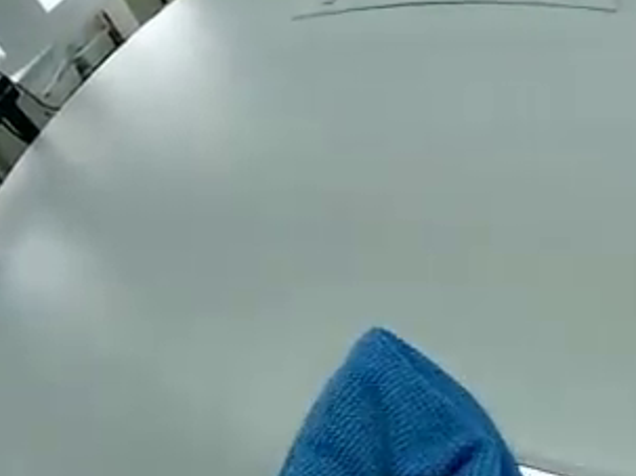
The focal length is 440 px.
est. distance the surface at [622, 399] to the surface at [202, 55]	46.5 cm
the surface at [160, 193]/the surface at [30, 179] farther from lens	the surface at [30, 179]
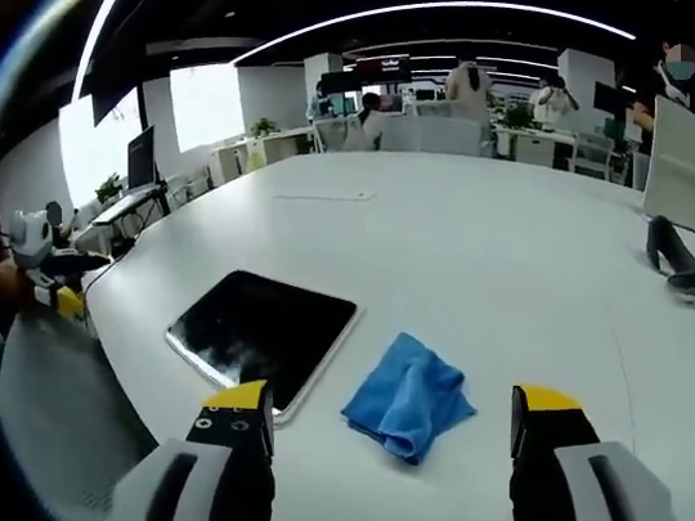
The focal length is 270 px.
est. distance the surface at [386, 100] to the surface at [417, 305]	277.6 cm
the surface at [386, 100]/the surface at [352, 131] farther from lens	the surface at [386, 100]
